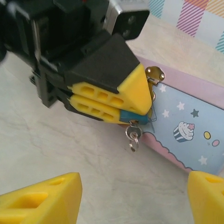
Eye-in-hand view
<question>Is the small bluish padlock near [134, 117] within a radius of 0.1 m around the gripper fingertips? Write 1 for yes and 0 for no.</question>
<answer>1</answer>
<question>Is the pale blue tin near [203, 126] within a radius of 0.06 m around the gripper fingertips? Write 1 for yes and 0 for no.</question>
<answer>0</answer>
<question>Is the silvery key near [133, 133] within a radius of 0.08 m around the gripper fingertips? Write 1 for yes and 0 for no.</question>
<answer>1</answer>
